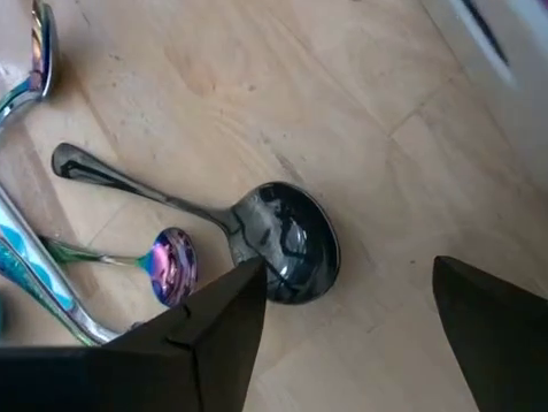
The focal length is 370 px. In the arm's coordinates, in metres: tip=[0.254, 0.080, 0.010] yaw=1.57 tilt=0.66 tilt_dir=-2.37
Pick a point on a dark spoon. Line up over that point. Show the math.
Dark spoon: at (283, 246)
Spot straight below the gripper: (366, 267)
Gap right in the image ≈ -0.024 m
Gap up in the image ≈ 0.006 m
Image right, in the arm's axes = (cos(yaw), sin(yaw)) = (cos(1.57), sin(1.57)) = (0.001, 1.000)
Image up, in the arm's axes = (-sin(yaw), cos(yaw)) = (-1.000, 0.001)
Move = gap right * image right + gap up * image up = -0.024 * (0.001, 1.000) + 0.006 * (-1.000, 0.001) = (-0.006, -0.024) m
Target = tip + move = (0.254, 0.080) + (-0.006, -0.024) = (0.248, 0.056) m
Distance to move = sqrt((-0.006)^2 + (-0.024)^2) = 0.025 m
Lined up to begin with (within 0.02 m)? 0.025 >= 0.02, so no
